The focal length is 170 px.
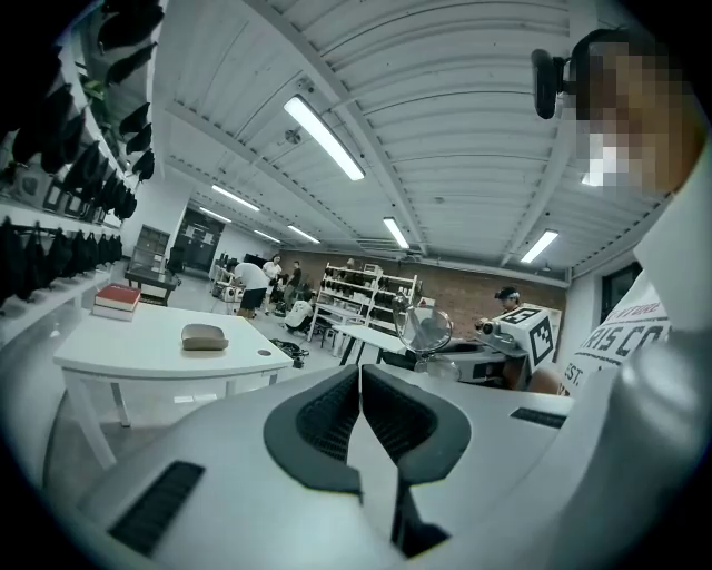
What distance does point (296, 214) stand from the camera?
440.8 cm

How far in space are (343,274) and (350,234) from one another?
3.892 ft

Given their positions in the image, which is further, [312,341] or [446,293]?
[446,293]

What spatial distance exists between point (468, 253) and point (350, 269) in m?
3.198

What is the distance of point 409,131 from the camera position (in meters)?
1.392

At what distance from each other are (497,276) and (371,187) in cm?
385.0

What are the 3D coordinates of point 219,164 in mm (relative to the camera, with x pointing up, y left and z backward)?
(2471, 2834, -2453)

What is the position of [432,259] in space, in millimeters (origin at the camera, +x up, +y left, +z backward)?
(613, -2004, -4188)

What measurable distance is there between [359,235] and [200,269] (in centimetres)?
520.2

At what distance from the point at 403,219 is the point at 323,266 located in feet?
8.827

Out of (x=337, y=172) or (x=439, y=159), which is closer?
(x=439, y=159)

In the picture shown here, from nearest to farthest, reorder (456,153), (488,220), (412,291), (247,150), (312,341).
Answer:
(456,153) → (247,150) → (488,220) → (312,341) → (412,291)

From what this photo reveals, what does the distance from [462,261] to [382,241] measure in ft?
7.233

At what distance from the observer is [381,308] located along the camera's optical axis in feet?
14.056

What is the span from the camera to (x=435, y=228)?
3.310 m

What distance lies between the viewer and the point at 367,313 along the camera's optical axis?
441.8 centimetres

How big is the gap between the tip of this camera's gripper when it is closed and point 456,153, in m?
2.319

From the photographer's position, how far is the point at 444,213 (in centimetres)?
266.5

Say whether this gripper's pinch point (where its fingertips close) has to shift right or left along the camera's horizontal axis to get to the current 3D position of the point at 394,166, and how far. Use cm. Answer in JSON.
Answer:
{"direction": "right", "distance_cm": 50.8}

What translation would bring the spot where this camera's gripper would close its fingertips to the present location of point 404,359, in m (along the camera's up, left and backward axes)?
(-0.907, -0.598, -1.857)

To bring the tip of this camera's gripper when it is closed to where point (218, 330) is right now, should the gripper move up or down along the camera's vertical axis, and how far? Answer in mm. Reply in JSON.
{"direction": "down", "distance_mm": 138}

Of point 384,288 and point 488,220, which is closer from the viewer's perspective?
point 488,220

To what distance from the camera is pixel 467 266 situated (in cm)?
377.1

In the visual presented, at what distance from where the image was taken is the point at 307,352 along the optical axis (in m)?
2.495

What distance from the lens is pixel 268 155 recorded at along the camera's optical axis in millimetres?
2177

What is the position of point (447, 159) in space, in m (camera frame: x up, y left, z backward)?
(1.471, -1.088, -1.584)

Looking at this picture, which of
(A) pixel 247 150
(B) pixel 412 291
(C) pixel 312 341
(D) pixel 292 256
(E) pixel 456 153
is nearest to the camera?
(E) pixel 456 153
